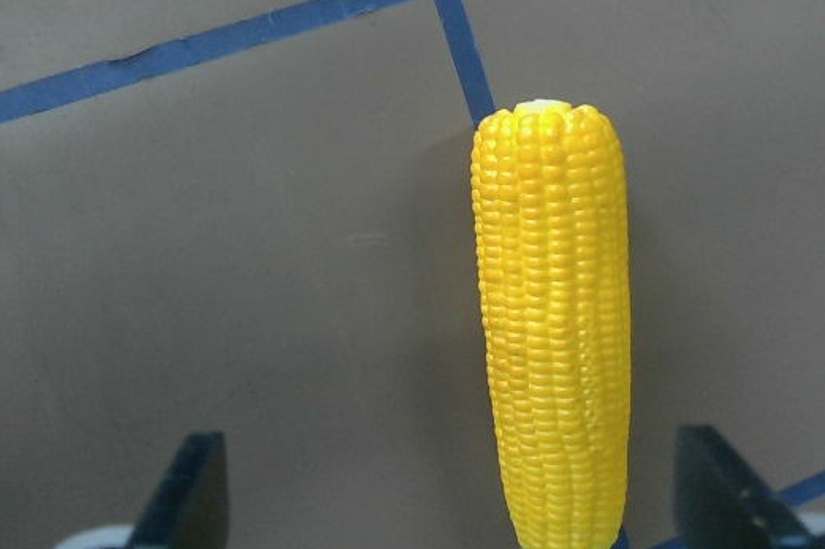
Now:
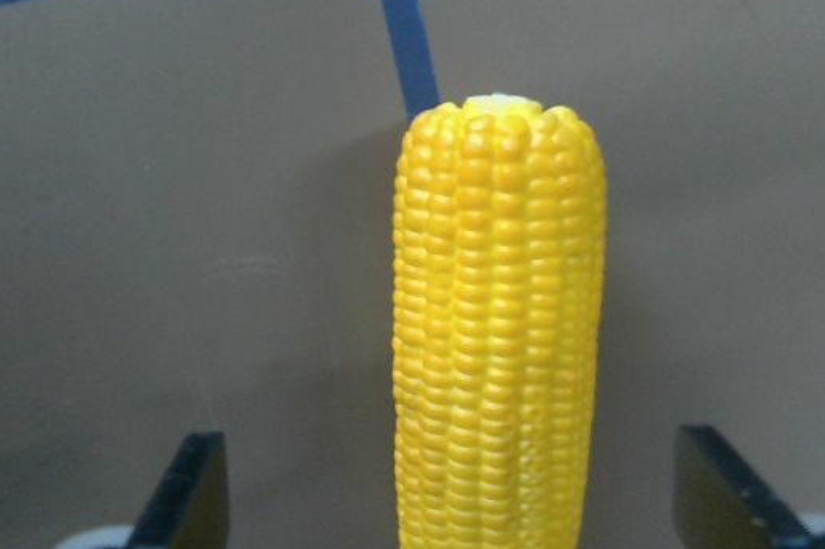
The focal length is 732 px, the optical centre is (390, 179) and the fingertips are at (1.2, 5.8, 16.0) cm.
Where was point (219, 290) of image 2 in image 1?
[348, 258]
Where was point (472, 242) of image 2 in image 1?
[531, 202]
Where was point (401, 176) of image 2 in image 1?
[475, 163]
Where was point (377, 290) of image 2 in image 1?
[463, 255]
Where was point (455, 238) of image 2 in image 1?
[518, 200]
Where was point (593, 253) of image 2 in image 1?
[617, 205]
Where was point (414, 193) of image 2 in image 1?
[486, 173]
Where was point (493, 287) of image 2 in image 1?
[548, 232]
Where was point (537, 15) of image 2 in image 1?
[561, 41]
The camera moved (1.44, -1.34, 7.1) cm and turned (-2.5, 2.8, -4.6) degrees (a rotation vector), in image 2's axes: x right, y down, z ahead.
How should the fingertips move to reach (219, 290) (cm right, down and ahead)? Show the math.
Same point in image 1: (348, 258)
Lens distortion: small
With the camera's turn undone = (348, 258) rotated by (2.5, -2.8, 4.6) degrees = (307, 221)
Disparity in x = 307 − 219 = 88 px
Pixels from centre = 307 − 390 = -83 px
Depth = (focal length × move right − pixels from centre × move ahead) ÷ disparity = (732 × 1.44 − (-83) × 7.1) ÷ 88 = (1054.08 − (-589.3)) ÷ 88 = 1643.38 ÷ 88 = 18.7 cm
Right of the camera = (x − centre x) × depth ÷ focal length = (219 − 390) × 18.7 ÷ 732 = -4.4 cm
Down from the camera = (y − centre y) × depth ÷ focal length = (290 − 179) × 18.7 ÷ 732 = 2.8 cm
From the fingertips = (right, down, depth) − fingertips = (-4.4, 2.8, 18.7) − (1.2, 5.8, 16.0) = (-5.6, -3.0, 2.7) cm
Would closing now pinch that exact spot? no
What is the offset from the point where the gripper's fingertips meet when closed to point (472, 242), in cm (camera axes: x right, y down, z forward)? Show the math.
Same point in image 1: (531, 202)
Lens distortion: small
With the camera's turn undone = (531, 202) rotated by (2.5, -2.8, 4.6) degrees = (493, 180)
Disparity in y = 180 − 242 = -62 px
Pixels from centre = 180 − 179 = 1 px
Depth = (focal length × move down − pixels from centre × move ahead) ÷ disparity = (732 × (-1.34) − 1 × 7.1) ÷ (-62) = (-980.88 − 7.1) ÷ (-62) = -987.98 ÷ (-62) = 15.9 cm
Right of the camera = (x − centre x) × depth ÷ focal length = (472 − 390) × 15.9 ÷ 732 = 1.8 cm
Down from the camera = (y − centre y) × depth ÷ focal length = (242 − 179) × 15.9 ÷ 732 = 1.4 cm
From the fingertips = (right, down, depth) − fingertips = (1.8, 1.4, 15.9) − (1.2, 5.8, 16.0) = (0.6, -4.4, -0.1) cm
Would closing now pinch that exact spot? no
